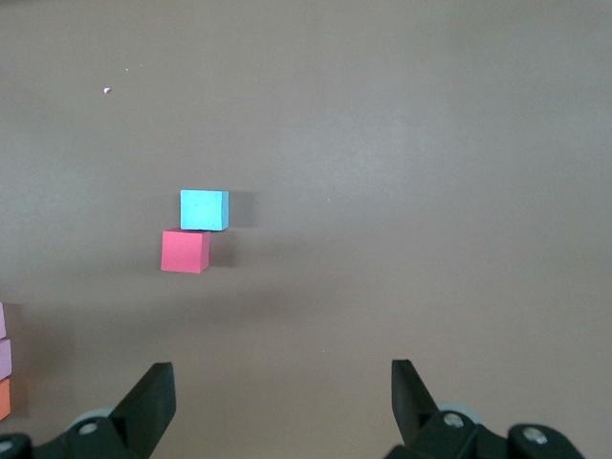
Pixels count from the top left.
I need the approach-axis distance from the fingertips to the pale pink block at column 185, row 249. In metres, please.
0.390
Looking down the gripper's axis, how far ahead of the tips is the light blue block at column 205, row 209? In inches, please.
15.5
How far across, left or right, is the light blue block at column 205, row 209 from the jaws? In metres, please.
0.138 to the left
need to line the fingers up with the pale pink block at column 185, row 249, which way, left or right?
left
